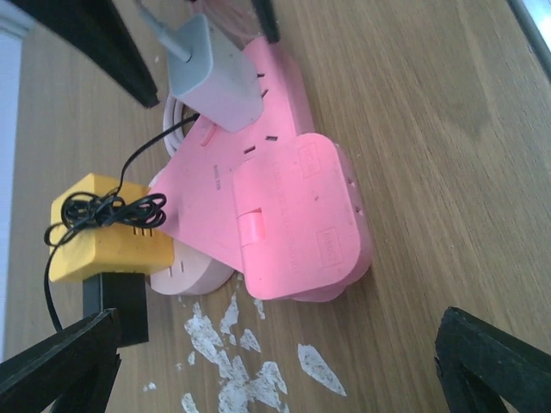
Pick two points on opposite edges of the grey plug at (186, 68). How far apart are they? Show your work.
True size: about 3.7 cm
Edges: (168, 87), (221, 33)
Size in pixels = sqrt((221 - 168)^2 + (87 - 33)^2) = 76 px
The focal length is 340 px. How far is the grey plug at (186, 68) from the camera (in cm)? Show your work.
Depth = focal length * true size / size in pixels = 340 * 3.7 / 76 = 16.6 cm
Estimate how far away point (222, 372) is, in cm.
24.1
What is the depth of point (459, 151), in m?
0.168
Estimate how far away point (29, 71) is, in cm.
63.1
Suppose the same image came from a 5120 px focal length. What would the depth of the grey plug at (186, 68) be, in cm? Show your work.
Depth = focal length * true size / size in pixels = 5120 * 3.7 / 76 = 249.3 cm
